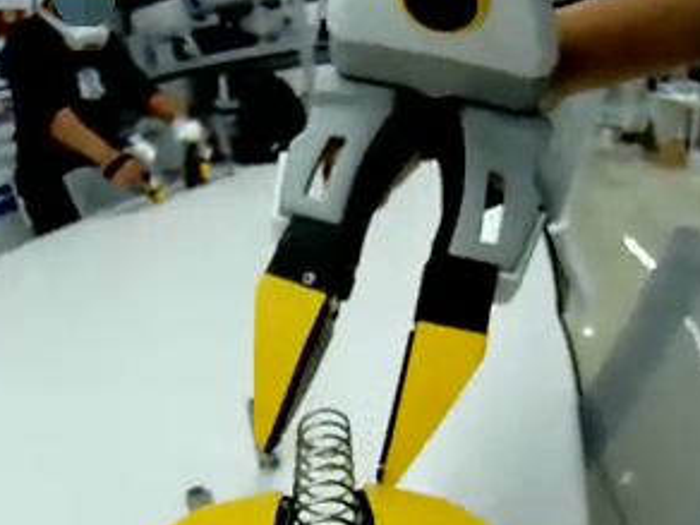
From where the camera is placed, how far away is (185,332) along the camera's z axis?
0.570 m

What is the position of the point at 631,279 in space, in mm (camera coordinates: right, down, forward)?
(1353, 84, 2175)

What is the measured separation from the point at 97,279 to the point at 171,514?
0.587 meters

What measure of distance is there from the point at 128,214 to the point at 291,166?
1.256m

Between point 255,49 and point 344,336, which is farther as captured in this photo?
point 255,49

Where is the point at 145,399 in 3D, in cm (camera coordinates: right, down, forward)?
(-19.0, 12.9, 43.7)

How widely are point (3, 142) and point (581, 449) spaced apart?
2649mm

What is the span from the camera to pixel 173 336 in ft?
1.830

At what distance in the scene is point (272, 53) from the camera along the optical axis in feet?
7.474

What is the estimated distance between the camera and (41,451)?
1.175 ft

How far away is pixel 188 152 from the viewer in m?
1.504

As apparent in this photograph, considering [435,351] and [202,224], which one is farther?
[202,224]

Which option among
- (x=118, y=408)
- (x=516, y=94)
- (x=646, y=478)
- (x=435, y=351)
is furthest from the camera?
(x=118, y=408)

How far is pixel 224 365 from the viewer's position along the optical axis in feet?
1.609

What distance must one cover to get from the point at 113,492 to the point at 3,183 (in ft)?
7.857

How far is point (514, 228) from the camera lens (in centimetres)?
14.9

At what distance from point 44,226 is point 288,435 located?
4.608 feet

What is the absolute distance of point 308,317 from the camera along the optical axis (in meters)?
0.140

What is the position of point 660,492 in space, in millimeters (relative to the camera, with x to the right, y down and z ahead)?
(194, 141, 248)

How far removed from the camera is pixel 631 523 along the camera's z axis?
0.252 metres

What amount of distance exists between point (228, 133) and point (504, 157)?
2.532m

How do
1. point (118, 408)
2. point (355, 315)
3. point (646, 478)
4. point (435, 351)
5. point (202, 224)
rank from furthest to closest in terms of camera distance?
1. point (202, 224)
2. point (355, 315)
3. point (118, 408)
4. point (646, 478)
5. point (435, 351)

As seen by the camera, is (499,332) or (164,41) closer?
(499,332)
